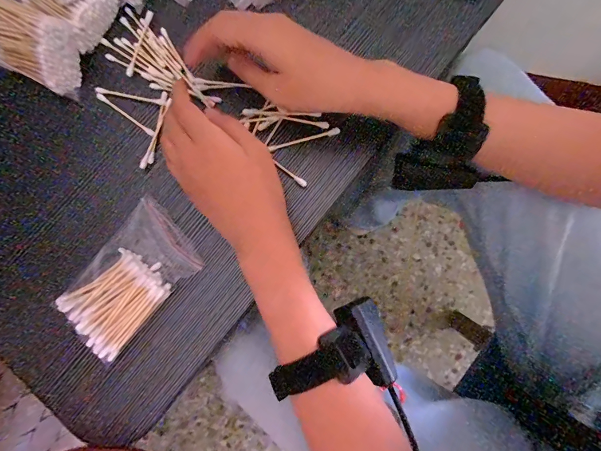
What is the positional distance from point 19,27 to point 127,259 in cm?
21.0

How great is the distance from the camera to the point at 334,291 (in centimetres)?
76.3

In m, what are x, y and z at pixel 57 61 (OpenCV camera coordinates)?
(-0.208, -0.141, 0.286)

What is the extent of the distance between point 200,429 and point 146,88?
0.721 meters

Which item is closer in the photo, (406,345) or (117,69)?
(117,69)

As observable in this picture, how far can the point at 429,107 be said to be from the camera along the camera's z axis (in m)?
0.247

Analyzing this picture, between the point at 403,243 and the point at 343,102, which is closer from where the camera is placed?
the point at 343,102

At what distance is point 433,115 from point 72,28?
312 millimetres

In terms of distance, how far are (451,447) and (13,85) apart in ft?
1.735

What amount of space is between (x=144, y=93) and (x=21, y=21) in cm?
10.3

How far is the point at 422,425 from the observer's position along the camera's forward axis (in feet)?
1.031

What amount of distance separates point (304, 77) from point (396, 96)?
6.9cm

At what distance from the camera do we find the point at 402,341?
2.422ft

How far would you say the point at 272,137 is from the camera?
0.299 metres

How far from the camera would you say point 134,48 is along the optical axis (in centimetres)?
31.8

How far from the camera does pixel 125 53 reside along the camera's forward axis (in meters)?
0.318

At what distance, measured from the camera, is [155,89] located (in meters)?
0.309

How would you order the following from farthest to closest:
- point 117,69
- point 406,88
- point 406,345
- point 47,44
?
point 406,345 > point 117,69 > point 47,44 > point 406,88

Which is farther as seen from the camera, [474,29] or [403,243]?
[403,243]

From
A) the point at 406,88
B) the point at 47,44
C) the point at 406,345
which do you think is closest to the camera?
the point at 406,88

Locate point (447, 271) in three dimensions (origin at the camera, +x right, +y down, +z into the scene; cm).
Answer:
(34.1, 10.6, 77.1)

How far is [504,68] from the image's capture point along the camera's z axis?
31.7cm

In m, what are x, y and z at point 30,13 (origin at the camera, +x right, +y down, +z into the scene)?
(-0.220, -0.173, 0.273)
